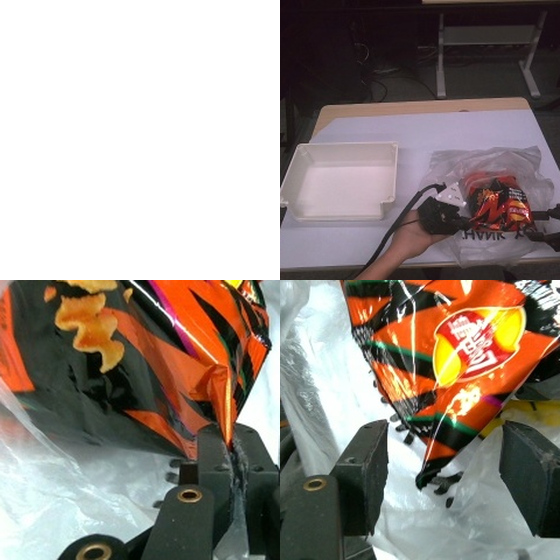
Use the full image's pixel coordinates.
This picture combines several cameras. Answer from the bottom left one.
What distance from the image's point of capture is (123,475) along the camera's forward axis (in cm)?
19.3

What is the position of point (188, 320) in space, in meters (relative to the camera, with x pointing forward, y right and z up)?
(0.097, 0.016, 0.032)

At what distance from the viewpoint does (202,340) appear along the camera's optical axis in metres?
0.096

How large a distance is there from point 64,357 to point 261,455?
9.0 centimetres

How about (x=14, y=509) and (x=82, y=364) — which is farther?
(x=14, y=509)

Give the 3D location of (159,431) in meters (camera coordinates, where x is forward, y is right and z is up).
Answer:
(0.139, 0.009, -0.005)

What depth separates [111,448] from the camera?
19.8 cm

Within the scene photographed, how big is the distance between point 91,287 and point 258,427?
0.159 meters

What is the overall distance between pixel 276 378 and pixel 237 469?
18.4cm

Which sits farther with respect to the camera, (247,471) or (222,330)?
(222,330)

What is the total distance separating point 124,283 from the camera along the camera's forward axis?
0.098 metres

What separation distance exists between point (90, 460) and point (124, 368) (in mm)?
91

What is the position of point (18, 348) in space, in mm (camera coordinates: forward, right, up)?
(149, -53, 32)

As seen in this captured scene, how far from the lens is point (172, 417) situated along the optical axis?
126 mm

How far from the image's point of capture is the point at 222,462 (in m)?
0.081

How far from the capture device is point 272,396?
0.230 m

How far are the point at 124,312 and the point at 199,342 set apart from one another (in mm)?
27

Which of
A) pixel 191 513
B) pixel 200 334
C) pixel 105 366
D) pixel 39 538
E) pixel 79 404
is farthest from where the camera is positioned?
pixel 39 538

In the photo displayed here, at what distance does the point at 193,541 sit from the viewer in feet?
0.181

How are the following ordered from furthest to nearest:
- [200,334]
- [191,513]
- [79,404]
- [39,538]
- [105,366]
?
1. [39,538]
2. [79,404]
3. [105,366]
4. [200,334]
5. [191,513]

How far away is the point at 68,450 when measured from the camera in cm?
19.7

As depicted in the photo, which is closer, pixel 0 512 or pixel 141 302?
pixel 141 302

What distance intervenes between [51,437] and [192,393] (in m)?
0.117
